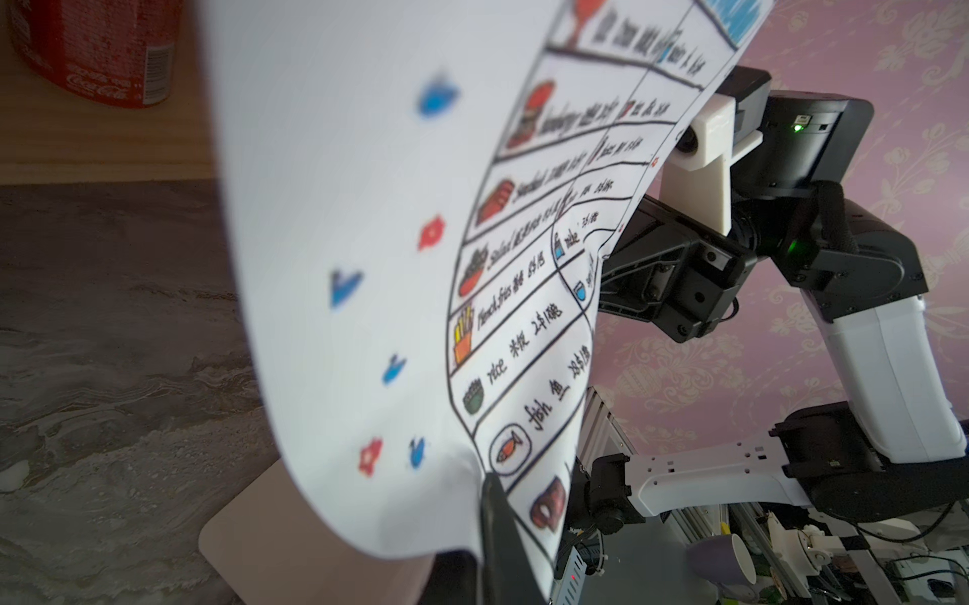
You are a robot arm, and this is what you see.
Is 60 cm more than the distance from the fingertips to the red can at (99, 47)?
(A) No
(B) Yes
B

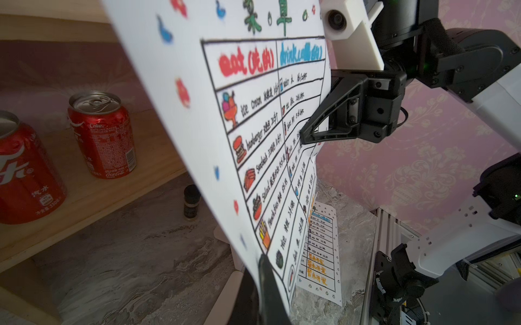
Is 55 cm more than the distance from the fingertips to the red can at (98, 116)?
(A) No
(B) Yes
B

